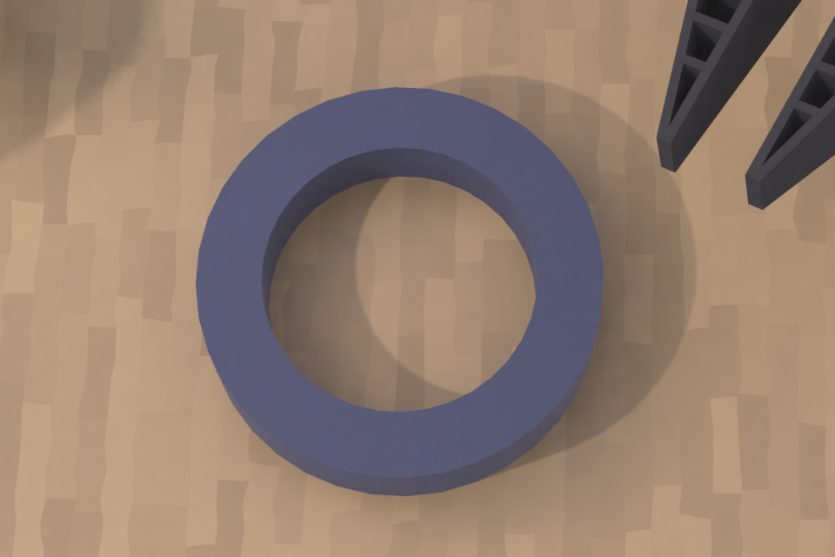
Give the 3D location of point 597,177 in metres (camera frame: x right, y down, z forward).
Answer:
(0.052, -0.029, 0.701)

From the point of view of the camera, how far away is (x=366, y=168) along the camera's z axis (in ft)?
2.27

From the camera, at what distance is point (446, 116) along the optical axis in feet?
2.24

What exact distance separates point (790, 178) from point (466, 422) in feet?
0.43

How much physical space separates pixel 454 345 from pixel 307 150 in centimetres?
6.9

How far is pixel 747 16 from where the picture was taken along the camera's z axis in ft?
1.89

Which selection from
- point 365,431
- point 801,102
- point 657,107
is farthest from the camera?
point 657,107

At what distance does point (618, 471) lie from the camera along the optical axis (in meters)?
0.68

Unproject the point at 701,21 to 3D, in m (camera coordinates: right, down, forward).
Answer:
(0.067, -0.061, 0.576)

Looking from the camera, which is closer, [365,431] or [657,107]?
[365,431]

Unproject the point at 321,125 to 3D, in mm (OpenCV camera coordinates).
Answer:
(-27, -43, 682)

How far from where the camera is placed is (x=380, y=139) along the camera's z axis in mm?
681

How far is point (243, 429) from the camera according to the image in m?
0.68

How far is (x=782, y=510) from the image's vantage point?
2.200ft

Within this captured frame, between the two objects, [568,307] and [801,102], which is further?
[568,307]

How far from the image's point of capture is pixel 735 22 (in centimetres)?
57.4

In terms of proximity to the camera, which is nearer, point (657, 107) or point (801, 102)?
point (801, 102)

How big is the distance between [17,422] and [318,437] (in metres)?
0.09

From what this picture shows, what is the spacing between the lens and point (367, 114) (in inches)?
26.89

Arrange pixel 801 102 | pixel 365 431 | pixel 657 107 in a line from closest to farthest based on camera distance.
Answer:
pixel 801 102, pixel 365 431, pixel 657 107

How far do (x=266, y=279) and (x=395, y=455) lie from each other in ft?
0.22

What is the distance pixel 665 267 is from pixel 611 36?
0.238 feet
